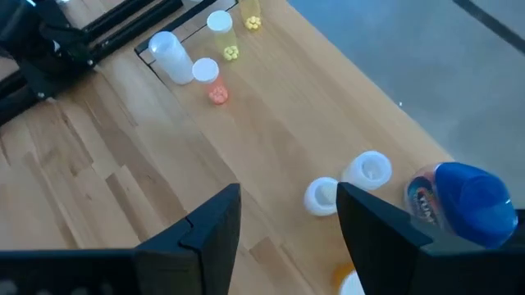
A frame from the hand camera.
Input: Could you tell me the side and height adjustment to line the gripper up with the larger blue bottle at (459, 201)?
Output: Correction is 5.1 inches to the right and 1.9 inches down.
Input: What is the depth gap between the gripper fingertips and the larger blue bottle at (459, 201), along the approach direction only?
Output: I'd say 2.8 inches.
